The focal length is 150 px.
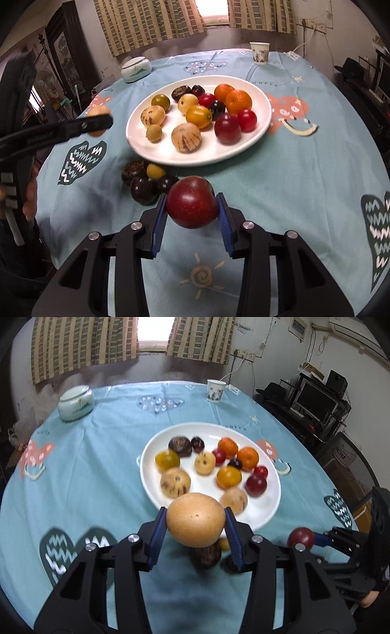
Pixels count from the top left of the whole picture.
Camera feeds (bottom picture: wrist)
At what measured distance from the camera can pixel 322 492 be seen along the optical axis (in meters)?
0.299

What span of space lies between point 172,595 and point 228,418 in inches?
18.43

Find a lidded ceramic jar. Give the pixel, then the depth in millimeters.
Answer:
[75, 403], 301 millimeters

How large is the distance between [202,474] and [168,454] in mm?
72

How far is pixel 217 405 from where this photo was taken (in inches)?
19.87

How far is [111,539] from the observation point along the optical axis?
0.550ft

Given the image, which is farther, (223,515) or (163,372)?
(163,372)

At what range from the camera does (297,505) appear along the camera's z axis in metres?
0.260

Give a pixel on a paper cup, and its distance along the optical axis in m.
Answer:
[215,390], 0.490 m

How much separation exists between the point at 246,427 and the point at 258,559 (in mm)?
426

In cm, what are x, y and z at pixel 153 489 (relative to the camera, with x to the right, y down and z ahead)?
(-6.0, 2.6, 21.2)

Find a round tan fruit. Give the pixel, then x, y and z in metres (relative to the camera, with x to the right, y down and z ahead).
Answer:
(195, 519), at (0.000, 0.032, 0.098)

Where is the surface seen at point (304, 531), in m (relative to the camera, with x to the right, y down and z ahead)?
(0.144, 0.078, 0.146)

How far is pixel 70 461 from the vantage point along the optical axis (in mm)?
235

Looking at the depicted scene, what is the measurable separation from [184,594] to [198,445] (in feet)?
0.830

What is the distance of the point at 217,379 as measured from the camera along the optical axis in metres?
1.084

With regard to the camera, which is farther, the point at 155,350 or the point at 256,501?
the point at 155,350

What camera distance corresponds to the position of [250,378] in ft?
3.672

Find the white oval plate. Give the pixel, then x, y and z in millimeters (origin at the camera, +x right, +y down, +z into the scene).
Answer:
(151, 493), at (-59, 29, 197)

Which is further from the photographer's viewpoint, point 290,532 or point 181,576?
point 290,532

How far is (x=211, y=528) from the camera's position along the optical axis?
0.098m
